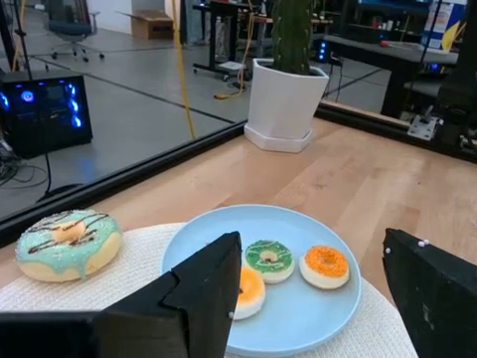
Prompt: How far is the green-iced donut at x=267, y=254 in front of your fingers, counting only the gripper's forward direction (centimetres)?
Response: 18.1

Prompt: Should the TCP slide left or right to align with the green-iced donut at x=267, y=254?
Response: left

Prompt: How much more forward travel do the fingers need to be level with the light blue plate at x=304, y=314 (centimetres)?
Response: 13.1

Prompt: Please tell me if, in the camera image, the end effector must shift up or down to be aimed at the light blue plate at x=304, y=314.
Response: down

